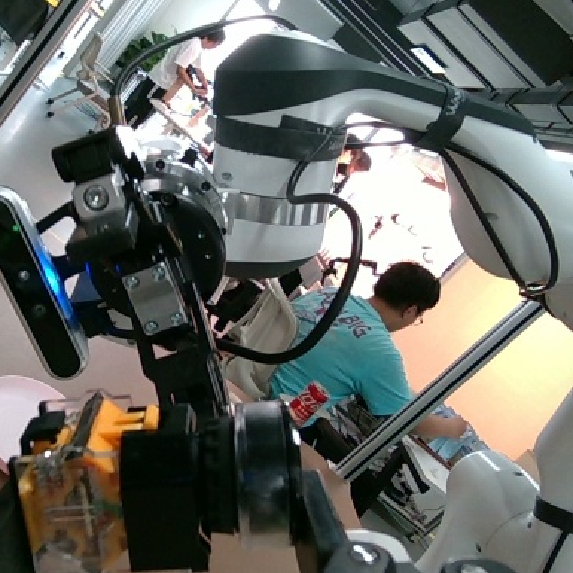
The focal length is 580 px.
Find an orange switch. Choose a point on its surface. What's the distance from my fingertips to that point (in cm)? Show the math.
Where the fingertips would meet: pixel (167, 495), depth ≈ 16.4 cm
Orange switch: pixel (70, 496), depth ≈ 13.1 cm
Forward = object depth - fingertip depth = 13.1 - 16.4 = -3.3 cm
Right of the fingertips ≈ -2.0 cm
Down from the fingertips ≈ -1.2 cm
Total distance = √(forward² + right² + down²) = √((-3.3)² + (-2.0)² + (-1.2)²) = 4.0 cm
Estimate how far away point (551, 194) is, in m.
0.436
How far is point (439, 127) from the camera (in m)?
0.417
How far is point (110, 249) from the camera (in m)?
0.286
